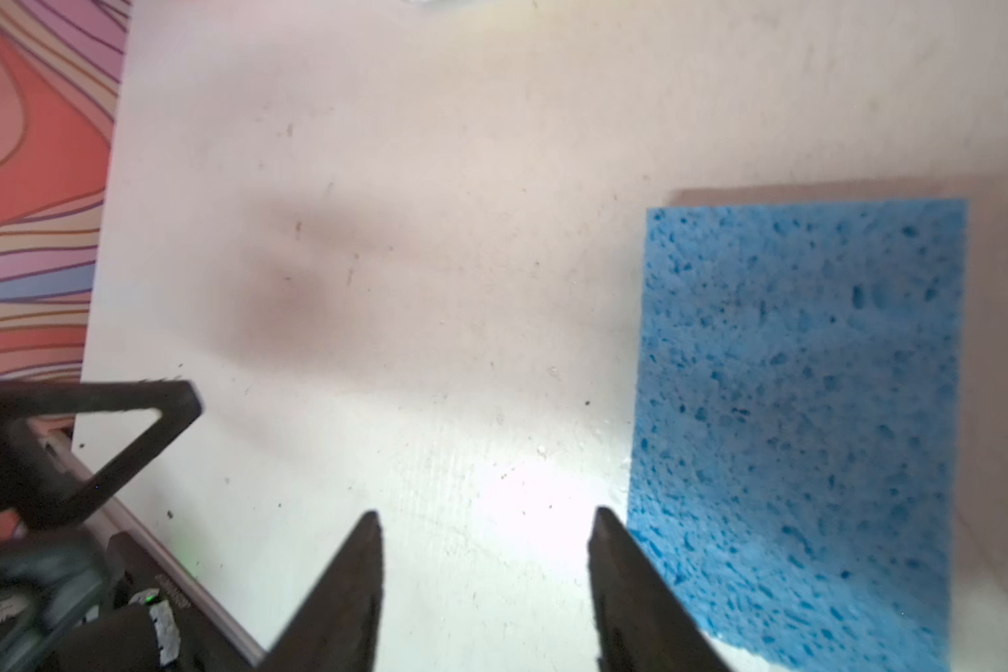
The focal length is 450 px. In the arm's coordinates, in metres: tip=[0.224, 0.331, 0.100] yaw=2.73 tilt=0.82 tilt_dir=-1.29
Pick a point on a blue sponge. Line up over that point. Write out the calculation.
Blue sponge: at (798, 421)
Where the gripper would land: (607, 450)
Error right in the image: about 0.060 m
Error up in the image: about 0.016 m
Image right, in the arm's axes = (cos(yaw), sin(yaw)) = (cos(2.73), sin(2.73)) = (-0.916, 0.400)
Image up, in the arm's axes = (-sin(yaw), cos(yaw)) = (-0.400, -0.916)
Move = error right * image right + error up * image up = 0.060 * (-0.916, 0.400) + 0.016 * (-0.400, -0.916) = (-0.061, 0.009) m
New position = tip + move = (0.224, 0.331) + (-0.061, 0.009) = (0.163, 0.340) m
Length of the move = sqrt((-0.061)^2 + 0.009^2) = 0.062 m
Already lined up (within 0.02 m)? 0.062 >= 0.02, so no
